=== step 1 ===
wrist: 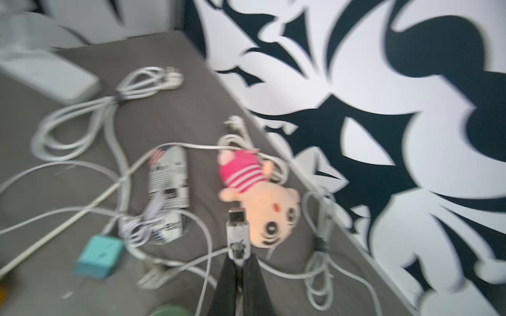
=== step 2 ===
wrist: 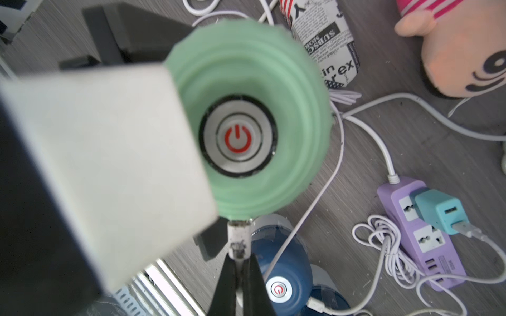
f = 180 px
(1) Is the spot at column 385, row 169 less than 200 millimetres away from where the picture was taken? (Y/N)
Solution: N
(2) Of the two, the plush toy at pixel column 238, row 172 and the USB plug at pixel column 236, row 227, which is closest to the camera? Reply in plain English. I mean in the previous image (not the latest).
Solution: the USB plug
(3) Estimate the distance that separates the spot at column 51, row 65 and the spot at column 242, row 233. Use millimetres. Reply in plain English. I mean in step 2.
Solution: roughly 468 millimetres
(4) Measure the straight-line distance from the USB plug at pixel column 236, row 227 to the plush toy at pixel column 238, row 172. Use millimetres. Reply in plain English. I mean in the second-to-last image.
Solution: My estimate is 246 millimetres.
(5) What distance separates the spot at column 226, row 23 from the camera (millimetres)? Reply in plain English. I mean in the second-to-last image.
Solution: 449 millimetres from the camera.
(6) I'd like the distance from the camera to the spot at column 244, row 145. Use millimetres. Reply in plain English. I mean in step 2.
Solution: 68 millimetres, roughly.
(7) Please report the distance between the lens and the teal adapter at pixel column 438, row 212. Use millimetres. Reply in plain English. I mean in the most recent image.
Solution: Its depth is about 210 millimetres.
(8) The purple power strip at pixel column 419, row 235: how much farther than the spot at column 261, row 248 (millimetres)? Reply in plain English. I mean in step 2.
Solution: Around 47 millimetres deeper.
